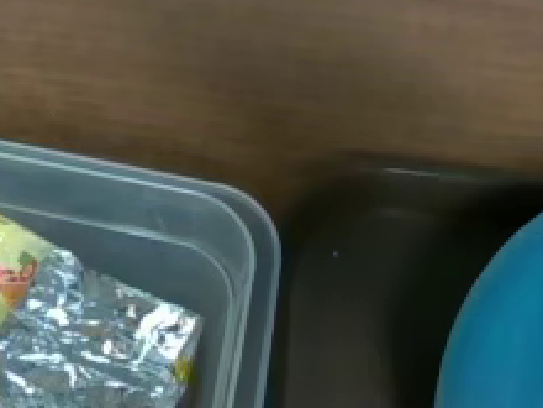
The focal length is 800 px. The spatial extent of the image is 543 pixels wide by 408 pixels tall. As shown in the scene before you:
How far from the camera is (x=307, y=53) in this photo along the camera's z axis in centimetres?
36.6

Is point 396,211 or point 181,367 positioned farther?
point 396,211

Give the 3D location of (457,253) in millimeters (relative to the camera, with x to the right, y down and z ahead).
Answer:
(69, 19, 333)

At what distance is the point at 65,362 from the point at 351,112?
0.178 m

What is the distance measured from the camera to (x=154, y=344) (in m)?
0.245

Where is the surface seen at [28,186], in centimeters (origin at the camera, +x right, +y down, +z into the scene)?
(-7.1, -0.5, 22.8)

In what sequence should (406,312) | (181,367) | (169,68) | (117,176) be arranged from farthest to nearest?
(169,68) → (406,312) → (181,367) → (117,176)

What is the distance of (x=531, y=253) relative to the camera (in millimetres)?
286

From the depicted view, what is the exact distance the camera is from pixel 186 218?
230 millimetres

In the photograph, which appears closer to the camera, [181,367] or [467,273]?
[181,367]

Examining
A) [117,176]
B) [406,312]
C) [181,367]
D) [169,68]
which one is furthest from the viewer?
[169,68]

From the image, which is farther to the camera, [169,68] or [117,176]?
[169,68]

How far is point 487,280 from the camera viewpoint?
27.4 cm

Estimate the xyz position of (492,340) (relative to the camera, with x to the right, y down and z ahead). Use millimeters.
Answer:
(70, 45, 284)

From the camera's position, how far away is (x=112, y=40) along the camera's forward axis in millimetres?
356

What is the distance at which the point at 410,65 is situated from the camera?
370mm

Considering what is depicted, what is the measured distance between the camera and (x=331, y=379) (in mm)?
304

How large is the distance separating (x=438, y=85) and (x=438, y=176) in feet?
0.159

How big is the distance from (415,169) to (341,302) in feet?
0.212

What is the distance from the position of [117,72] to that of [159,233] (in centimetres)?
13.2

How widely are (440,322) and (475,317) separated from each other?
0.048 metres

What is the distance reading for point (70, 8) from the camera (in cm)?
36.0

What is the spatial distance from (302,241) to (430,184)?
0.186 ft
